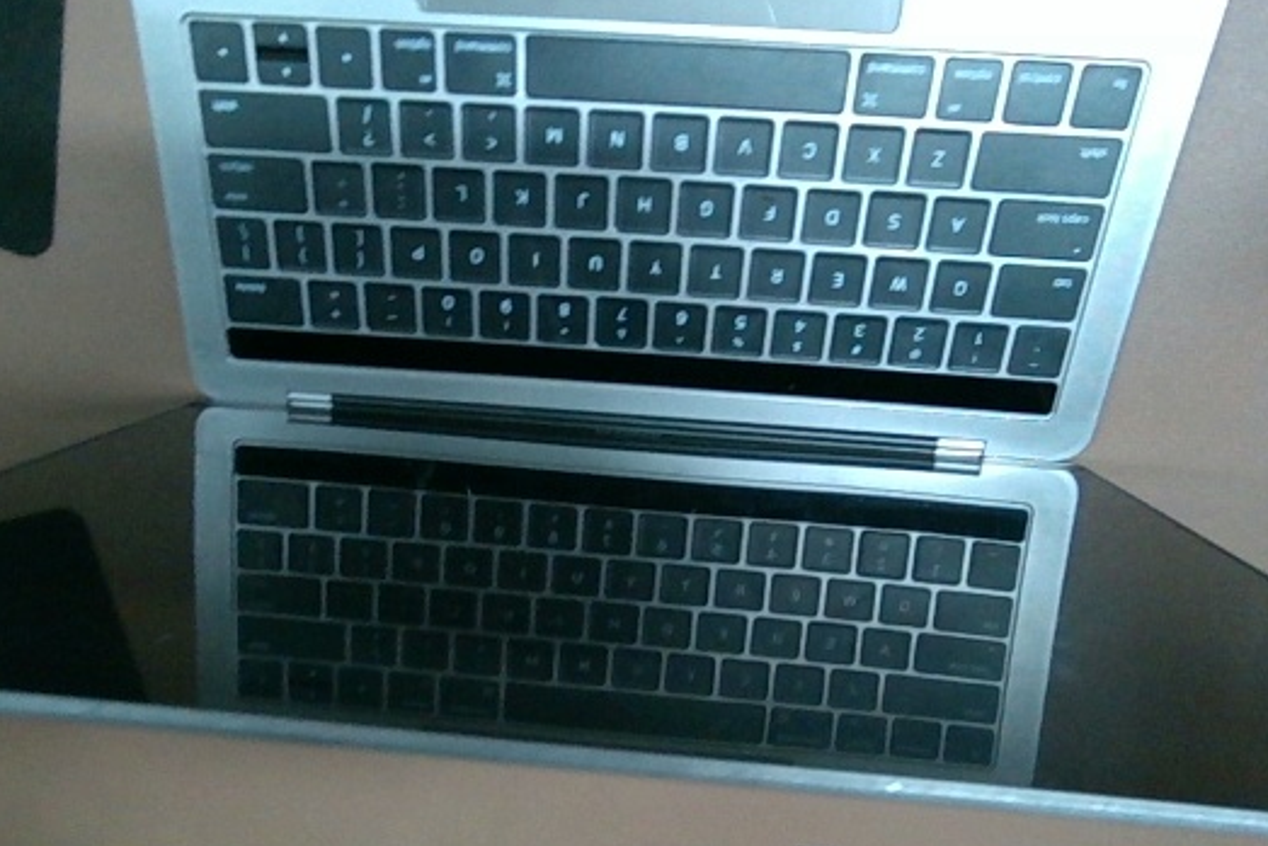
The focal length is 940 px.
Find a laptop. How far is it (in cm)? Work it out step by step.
Position in the image: (658, 284)
Edge pixels: (192, 355), (1116, 355)
Size in pixels = 1116 − 192 = 924 px
Actual size ≈ 30.4 cm
Distance from the camera = focal length × actual size / size in pixels = 940 × 30.4 / 924 = 30.9 cm
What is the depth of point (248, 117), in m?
0.284
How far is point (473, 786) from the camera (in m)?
0.407
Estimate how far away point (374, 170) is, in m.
0.288
